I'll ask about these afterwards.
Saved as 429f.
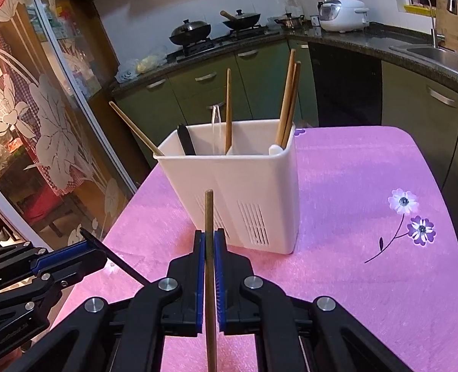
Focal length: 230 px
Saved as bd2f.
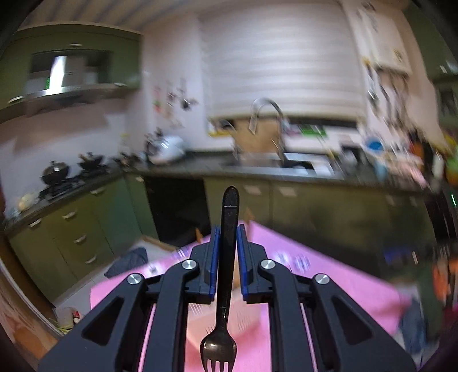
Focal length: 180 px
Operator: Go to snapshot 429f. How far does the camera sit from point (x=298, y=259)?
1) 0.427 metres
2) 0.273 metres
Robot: 2)
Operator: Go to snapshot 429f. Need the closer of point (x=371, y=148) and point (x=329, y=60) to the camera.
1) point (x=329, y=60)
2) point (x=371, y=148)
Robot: 2)
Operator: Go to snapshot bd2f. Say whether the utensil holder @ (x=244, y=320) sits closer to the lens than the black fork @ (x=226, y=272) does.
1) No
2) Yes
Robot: 1)
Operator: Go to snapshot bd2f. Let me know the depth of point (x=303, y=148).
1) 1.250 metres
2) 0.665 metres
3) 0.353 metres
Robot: 1)
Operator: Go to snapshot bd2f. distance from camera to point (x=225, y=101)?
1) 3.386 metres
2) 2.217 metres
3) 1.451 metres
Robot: 3)
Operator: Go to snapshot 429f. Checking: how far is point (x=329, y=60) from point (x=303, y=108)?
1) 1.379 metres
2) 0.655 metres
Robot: 2)
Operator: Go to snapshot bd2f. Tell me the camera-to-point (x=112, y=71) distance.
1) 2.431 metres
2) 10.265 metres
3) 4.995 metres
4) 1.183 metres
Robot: 4)
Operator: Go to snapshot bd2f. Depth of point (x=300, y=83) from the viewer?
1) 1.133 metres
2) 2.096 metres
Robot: 1)
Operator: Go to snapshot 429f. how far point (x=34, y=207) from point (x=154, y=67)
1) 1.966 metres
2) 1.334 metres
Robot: 2)
